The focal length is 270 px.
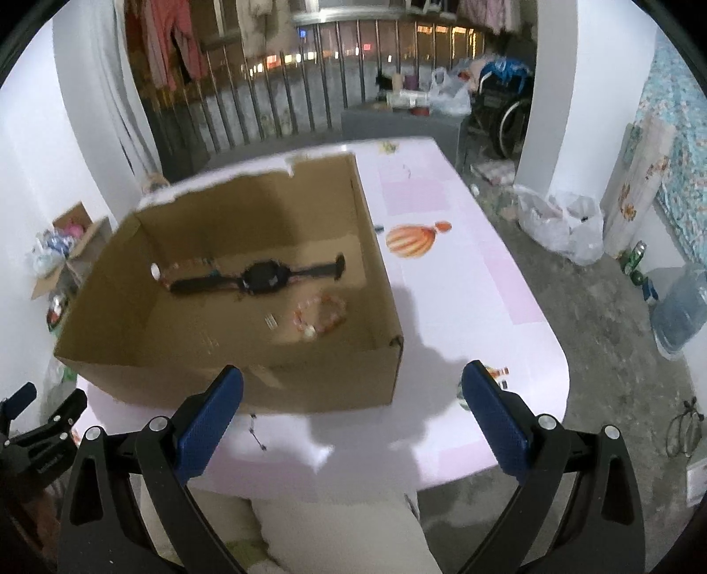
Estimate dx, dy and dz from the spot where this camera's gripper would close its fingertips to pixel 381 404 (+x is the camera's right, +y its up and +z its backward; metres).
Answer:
(0.024, -0.054, -0.076)

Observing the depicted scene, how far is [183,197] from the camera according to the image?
268mm

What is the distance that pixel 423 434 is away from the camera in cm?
19.3

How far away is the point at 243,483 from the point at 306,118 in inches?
95.78

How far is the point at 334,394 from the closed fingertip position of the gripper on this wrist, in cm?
5.2

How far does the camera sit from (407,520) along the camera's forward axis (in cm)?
19.8

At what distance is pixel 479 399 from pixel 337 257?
0.775 ft

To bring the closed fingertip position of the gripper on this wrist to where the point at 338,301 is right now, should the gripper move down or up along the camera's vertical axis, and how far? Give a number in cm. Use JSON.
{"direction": "up", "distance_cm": 2.7}

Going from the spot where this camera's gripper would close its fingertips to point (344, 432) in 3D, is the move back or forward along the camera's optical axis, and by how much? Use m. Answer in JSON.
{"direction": "forward", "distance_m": 0.072}

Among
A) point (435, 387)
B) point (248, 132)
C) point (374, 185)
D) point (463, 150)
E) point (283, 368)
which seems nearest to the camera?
point (283, 368)

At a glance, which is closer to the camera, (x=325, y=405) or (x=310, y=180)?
(x=325, y=405)

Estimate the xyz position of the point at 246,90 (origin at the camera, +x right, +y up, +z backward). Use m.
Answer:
(-0.860, 1.679, -1.669)

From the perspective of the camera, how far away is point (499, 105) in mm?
1132

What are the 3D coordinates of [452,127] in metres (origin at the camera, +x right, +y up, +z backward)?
(0.411, 0.665, -0.891)

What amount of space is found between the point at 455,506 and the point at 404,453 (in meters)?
0.564

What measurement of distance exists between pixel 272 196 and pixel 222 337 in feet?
0.545

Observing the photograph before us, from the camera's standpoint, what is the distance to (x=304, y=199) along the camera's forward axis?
11.65 inches

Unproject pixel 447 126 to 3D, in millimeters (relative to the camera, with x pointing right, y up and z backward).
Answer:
(394, 668, -897)

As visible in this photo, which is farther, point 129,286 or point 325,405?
point 129,286

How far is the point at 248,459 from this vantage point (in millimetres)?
190

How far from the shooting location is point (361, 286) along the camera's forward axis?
291 mm

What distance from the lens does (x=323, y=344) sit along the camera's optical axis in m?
0.252

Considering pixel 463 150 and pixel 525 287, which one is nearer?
pixel 525 287

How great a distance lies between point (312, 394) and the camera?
0.543 ft

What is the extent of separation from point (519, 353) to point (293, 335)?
0.732 feet

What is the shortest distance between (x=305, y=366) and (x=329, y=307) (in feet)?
0.476

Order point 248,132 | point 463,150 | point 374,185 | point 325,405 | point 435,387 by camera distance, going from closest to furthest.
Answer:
point 325,405 < point 435,387 < point 374,185 < point 463,150 < point 248,132
